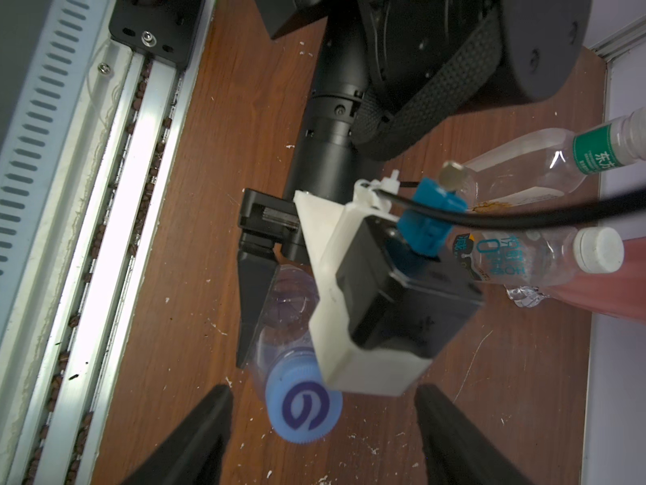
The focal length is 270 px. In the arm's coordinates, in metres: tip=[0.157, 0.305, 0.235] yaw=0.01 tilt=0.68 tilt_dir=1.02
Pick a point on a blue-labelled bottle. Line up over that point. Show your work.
Blue-labelled bottle: at (304, 408)
Spot straight below the gripper: (285, 367)
Error right in the image ≈ 0.008 m
Error up in the image ≈ -0.017 m
Image right, in the arm's axes = (cos(yaw), sin(yaw)) = (cos(0.01), sin(0.01)) = (1.000, 0.010)
Image up, in the arm's axes = (-sin(yaw), cos(yaw)) = (-0.010, 1.000)
Move = error right × image right + error up × image up = 0.008 × (1.000, 0.010) + (-0.017) × (-0.010, 1.000) = (0.008, -0.017) m
Goal = tip + move = (0.157, 0.305) + (0.008, -0.017) = (0.165, 0.288) m
Distance to move = √(0.008² + (-0.017)²) = 0.019 m
Already lined up (within 0.02 m)? 0.019 < 0.02, so yes
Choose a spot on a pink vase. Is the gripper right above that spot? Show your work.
Pink vase: at (621, 297)
Spot straight below the gripper: (285, 367)
Error right in the image ≈ 0.376 m
Error up in the image ≈ 0.020 m
Image right, in the arm's axes = (cos(yaw), sin(yaw)) = (cos(0.01), sin(0.01)) = (1.000, 0.010)
Image up, in the arm's axes = (-sin(yaw), cos(yaw)) = (-0.010, 1.000)
Move = error right × image right + error up × image up = 0.376 × (1.000, 0.010) + 0.020 × (-0.010, 1.000) = (0.376, 0.024) m
Goal = tip + move = (0.157, 0.305) + (0.376, 0.024) = (0.533, 0.329) m
Distance to move = √(0.376² + 0.024²) = 0.377 m
Lined up (within 0.02 m)? 0.377 ≥ 0.02, so no
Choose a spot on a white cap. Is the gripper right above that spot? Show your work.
White cap: at (597, 246)
Spot straight below the gripper: (285, 367)
Error right in the image ≈ 0.308 m
Error up in the image ≈ 0.067 m
Image right, in the arm's axes = (cos(yaw), sin(yaw)) = (cos(0.01), sin(0.01)) = (1.000, 0.010)
Image up, in the arm's axes = (-sin(yaw), cos(yaw)) = (-0.010, 1.000)
Move = error right × image right + error up × image up = 0.308 × (1.000, 0.010) + 0.067 × (-0.010, 1.000) = (0.307, 0.070) m
Goal = tip + move = (0.157, 0.305) + (0.307, 0.070) = (0.464, 0.375) m
Distance to move = √(0.307² + 0.070²) = 0.315 m
Lined up (within 0.02 m)? 0.315 ≥ 0.02, so no
